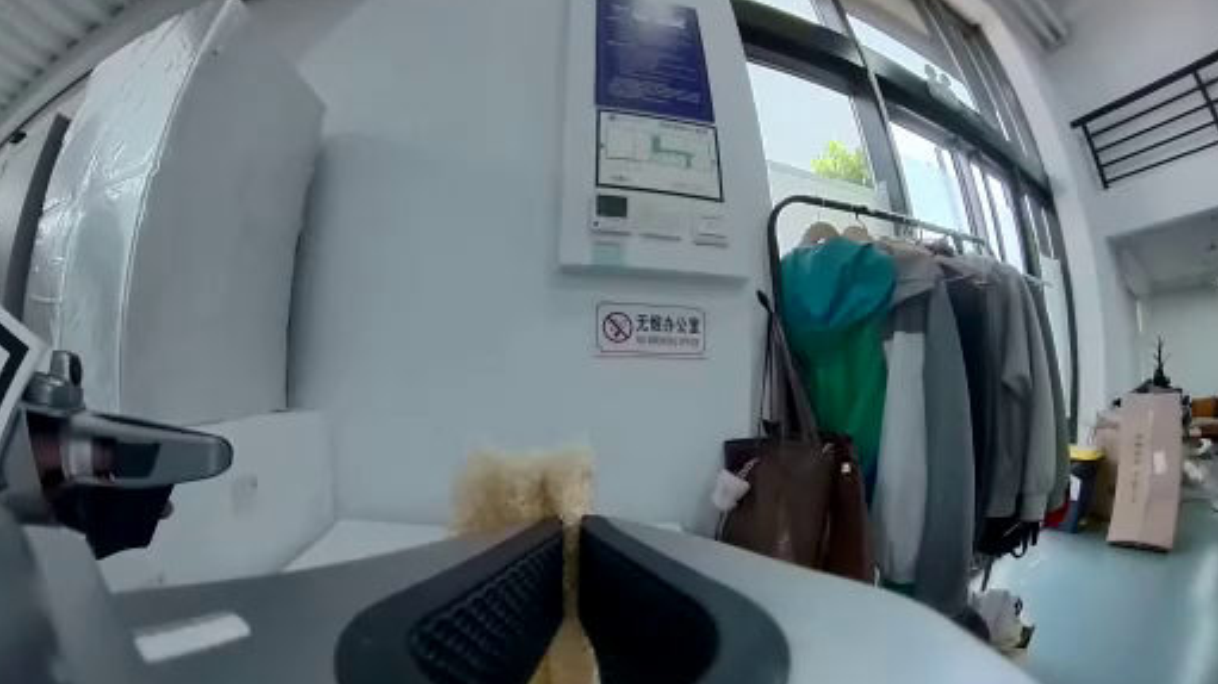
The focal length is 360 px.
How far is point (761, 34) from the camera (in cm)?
118.5
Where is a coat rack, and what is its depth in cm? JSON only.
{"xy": [878, 382], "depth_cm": 62.4}
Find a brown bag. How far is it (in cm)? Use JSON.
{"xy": [797, 506], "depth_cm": 47.9}
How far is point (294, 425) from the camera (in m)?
0.55
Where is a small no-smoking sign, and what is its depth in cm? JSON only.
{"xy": [649, 332], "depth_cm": 76.8}
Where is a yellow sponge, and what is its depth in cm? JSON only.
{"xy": [523, 489], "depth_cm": 12.2}
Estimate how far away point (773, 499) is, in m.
0.55
